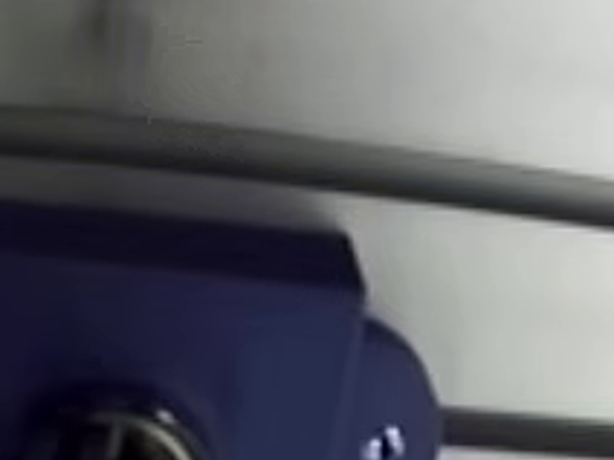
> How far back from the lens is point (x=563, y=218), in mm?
Looks like 204mm.
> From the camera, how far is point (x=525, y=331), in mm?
Estimated at 210mm.
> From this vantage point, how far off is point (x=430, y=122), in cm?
Estimated at 19.3cm.
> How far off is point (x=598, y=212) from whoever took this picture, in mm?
Roughly 209mm from the viewpoint.
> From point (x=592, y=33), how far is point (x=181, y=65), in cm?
About 7.1cm apart.
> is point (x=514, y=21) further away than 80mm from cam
yes
